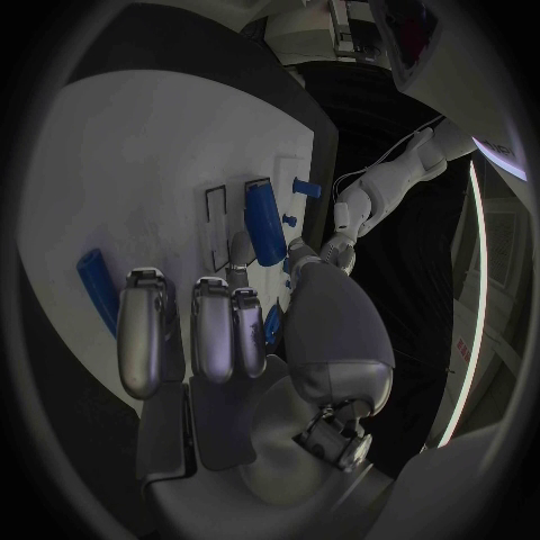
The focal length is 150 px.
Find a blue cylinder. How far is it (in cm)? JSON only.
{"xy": [263, 224], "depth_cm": 12.4}
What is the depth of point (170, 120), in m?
0.065
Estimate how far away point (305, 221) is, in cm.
34.4
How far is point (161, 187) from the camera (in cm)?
7.6
